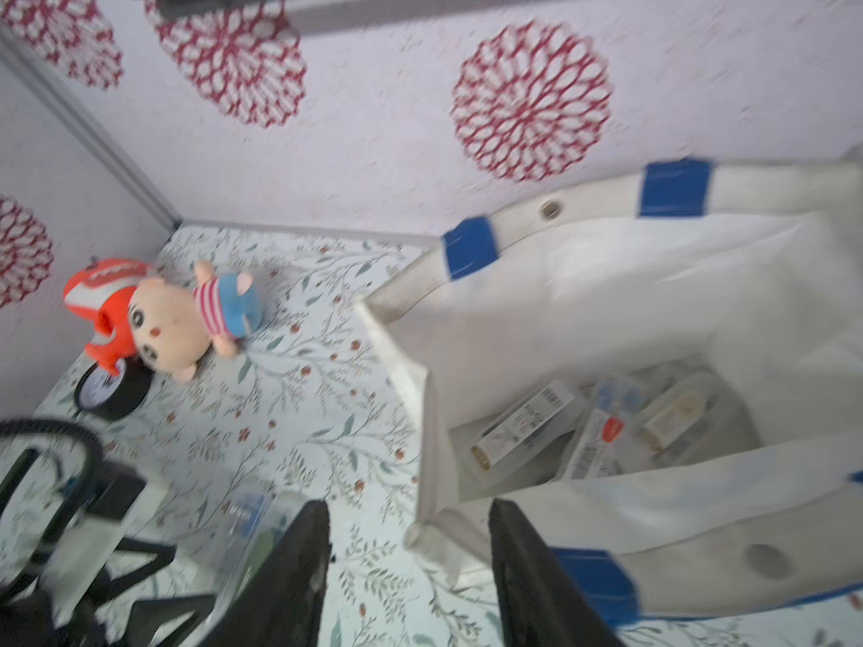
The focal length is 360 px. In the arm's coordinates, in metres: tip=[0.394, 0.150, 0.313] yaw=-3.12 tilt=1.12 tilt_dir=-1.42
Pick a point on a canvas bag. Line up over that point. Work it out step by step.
Canvas bag: at (625, 292)
Spot straight below the gripper: (453, 553)
Error right in the picture ≈ 0.143 m
Error up in the picture ≈ 0.184 m
Picture right, in the arm's axes = (cos(yaw), sin(yaw)) = (cos(-3.12), sin(-3.12)) = (-1.000, -0.022)
Picture up, in the arm's axes = (-sin(yaw), cos(yaw)) = (0.022, -1.000)
Move = error right × picture right + error up × picture up = 0.143 × (-1.000, -0.022) + 0.184 × (0.022, -1.000) = (-0.139, -0.187) m
New position = tip + move = (0.394, 0.150) + (-0.139, -0.187) = (0.255, -0.037) m
Length of the move = √((-0.139)² + (-0.187)²) = 0.233 m
Already lined up (within 0.02 m)? 0.233 ≥ 0.02, so no
